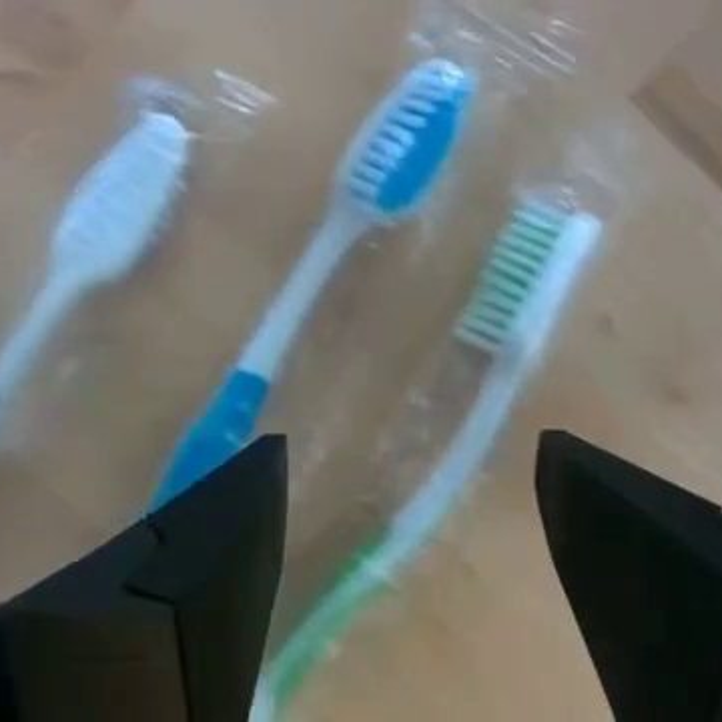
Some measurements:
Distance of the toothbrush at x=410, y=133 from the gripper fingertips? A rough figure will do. ~6 cm
